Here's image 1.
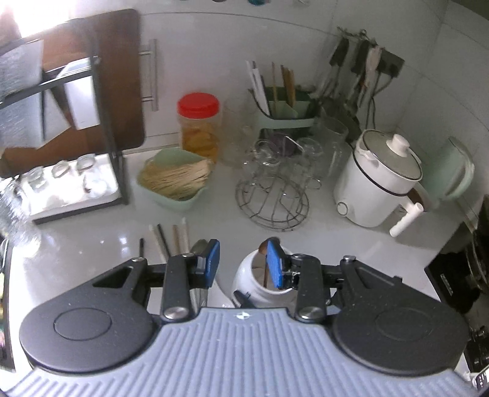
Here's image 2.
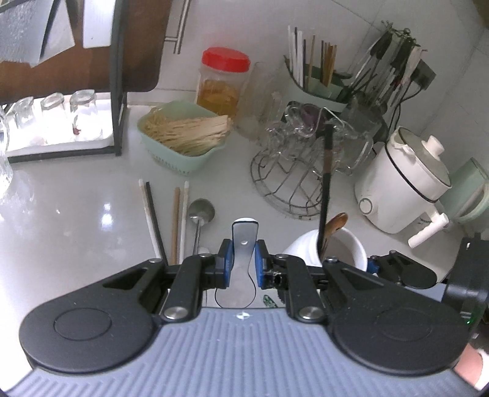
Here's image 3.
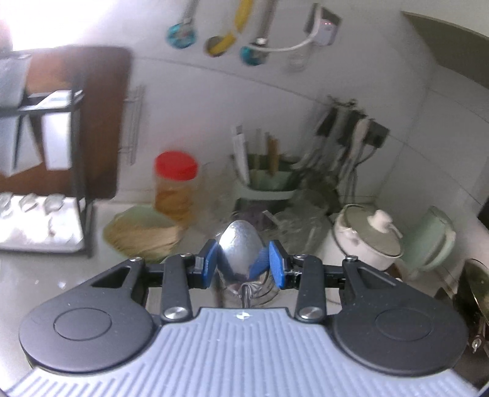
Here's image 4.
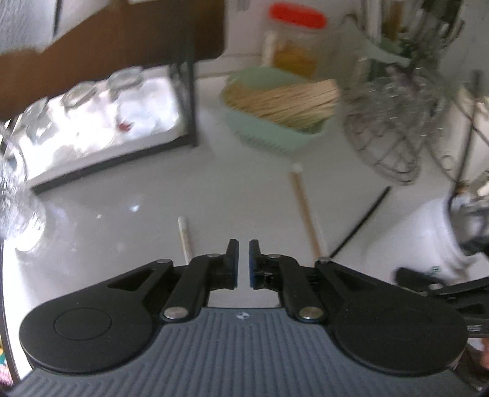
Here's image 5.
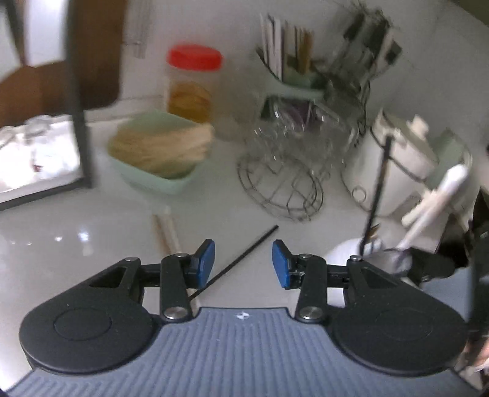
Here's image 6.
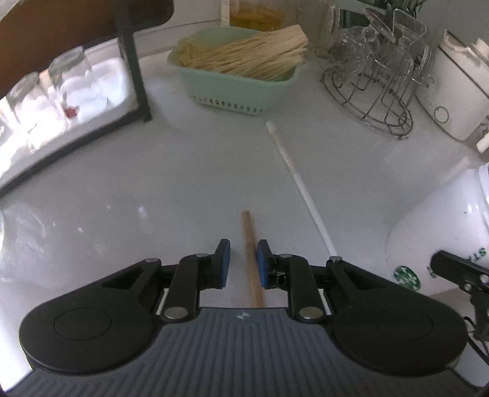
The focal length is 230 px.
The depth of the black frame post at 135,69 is 18.0cm.
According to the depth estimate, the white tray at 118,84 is 24.7cm from the camera.
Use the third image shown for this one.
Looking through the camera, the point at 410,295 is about 5.7cm away.
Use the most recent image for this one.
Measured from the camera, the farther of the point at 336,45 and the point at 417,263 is the point at 336,45.
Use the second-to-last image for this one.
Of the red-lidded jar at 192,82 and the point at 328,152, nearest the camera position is the red-lidded jar at 192,82.
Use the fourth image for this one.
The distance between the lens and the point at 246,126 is 27.0cm.
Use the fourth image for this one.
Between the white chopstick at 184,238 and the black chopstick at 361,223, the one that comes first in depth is the white chopstick.
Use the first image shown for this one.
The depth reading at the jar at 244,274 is 28.0cm.
